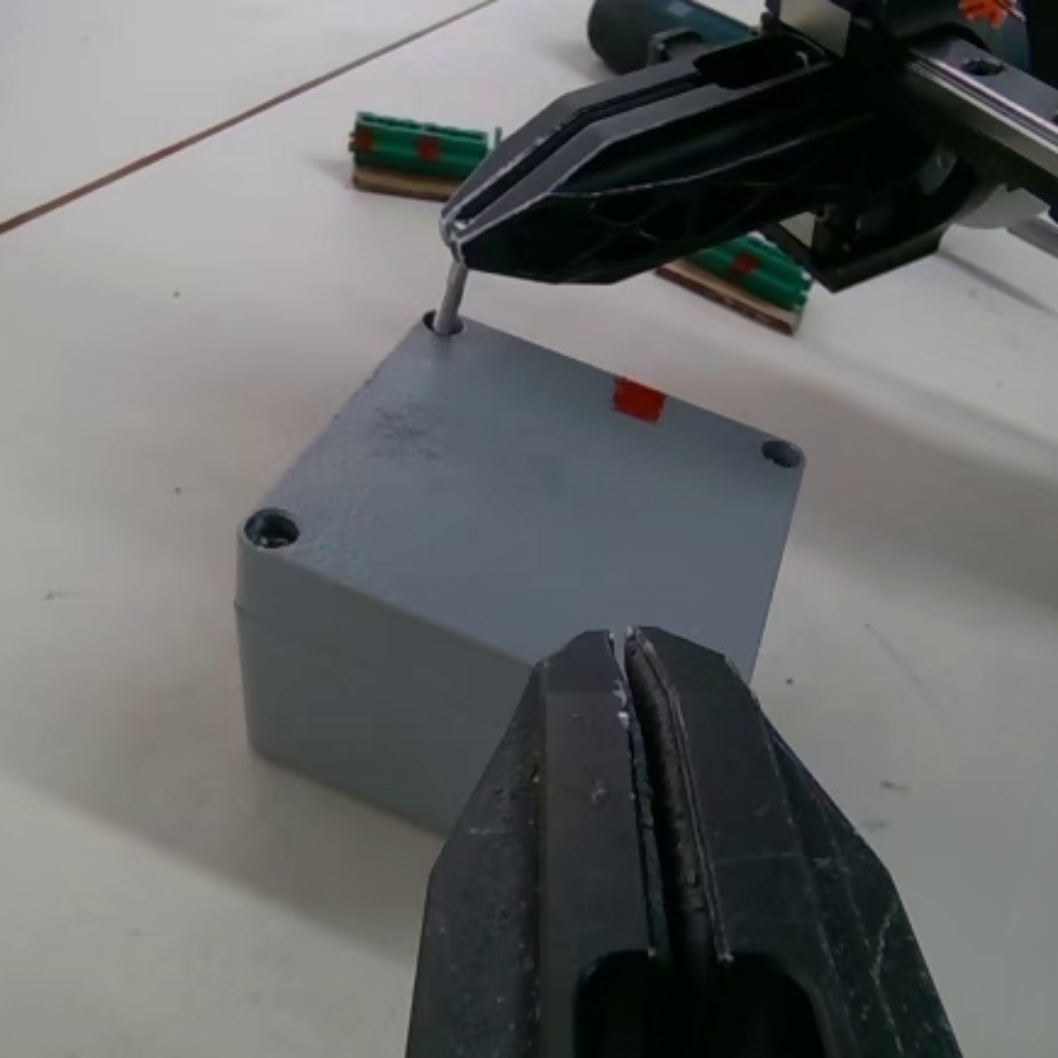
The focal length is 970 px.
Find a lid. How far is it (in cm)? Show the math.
Position in the image: (515, 464)
Opposite edges: (303, 456), (784, 541)
Apparent size = sqrt((784 - 303)^2 + (541 - 456)^2) = 488 px
Physical size: about 7.7 cm
Distance = focal length * physical size / apparent size = 970 * 7.7 / 488 = 15.3 cm
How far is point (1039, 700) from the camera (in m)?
0.230
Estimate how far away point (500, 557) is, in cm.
14.2
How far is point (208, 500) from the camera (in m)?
0.216
